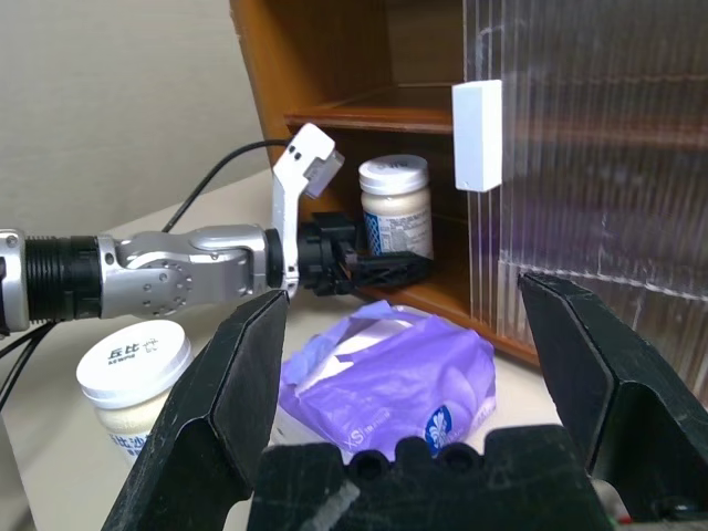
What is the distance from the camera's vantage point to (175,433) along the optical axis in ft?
0.210

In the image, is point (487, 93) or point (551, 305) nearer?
point (551, 305)

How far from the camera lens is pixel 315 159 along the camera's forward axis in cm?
28.3

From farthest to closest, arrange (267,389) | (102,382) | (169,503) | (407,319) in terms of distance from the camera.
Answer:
(407,319) > (102,382) > (267,389) > (169,503)

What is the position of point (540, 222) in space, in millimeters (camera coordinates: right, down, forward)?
(107, -24, 243)

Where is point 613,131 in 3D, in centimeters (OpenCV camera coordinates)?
(12.3, -6.3, 20.1)

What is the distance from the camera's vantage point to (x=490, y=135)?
0.719ft

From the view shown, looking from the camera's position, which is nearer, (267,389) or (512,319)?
(267,389)

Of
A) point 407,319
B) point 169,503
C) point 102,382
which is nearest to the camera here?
point 169,503

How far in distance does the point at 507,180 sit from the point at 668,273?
0.091 meters

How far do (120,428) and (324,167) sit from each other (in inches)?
7.65

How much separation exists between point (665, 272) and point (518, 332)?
0.095m

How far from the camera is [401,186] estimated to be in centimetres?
31.6

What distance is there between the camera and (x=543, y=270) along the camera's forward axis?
0.828ft

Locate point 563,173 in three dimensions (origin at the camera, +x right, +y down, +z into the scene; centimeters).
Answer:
(11.1, -4.8, 22.4)

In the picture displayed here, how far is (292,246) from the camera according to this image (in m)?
0.299

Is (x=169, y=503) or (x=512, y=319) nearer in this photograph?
(x=169, y=503)

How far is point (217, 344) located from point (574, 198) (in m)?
0.208

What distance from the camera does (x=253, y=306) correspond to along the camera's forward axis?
0.098 metres

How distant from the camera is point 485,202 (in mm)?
261

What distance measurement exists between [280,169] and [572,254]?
183 millimetres

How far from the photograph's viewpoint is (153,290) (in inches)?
10.64
